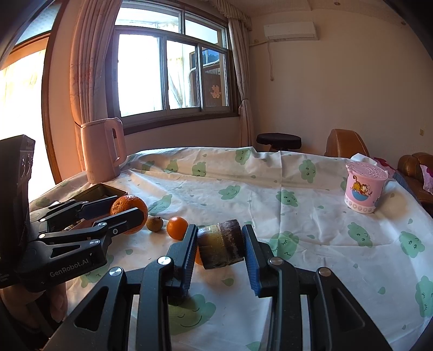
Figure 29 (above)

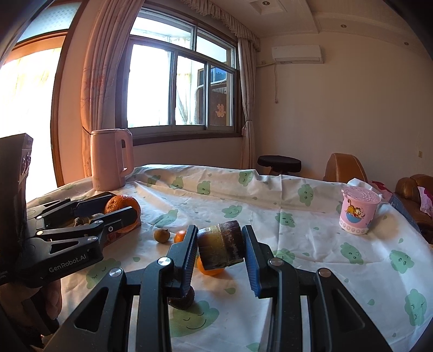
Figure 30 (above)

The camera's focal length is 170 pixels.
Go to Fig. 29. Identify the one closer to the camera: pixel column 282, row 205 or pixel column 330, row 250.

Pixel column 330, row 250 is in front.

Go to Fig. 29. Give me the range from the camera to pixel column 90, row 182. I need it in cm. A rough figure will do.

Depth: 47 centimeters.

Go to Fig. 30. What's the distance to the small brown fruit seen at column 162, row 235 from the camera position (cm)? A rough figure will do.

Somewhere near 26 centimeters.

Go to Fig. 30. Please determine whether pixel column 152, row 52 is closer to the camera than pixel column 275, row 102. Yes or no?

Yes

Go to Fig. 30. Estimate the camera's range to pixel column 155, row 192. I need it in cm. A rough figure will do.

Close to 48 centimeters.

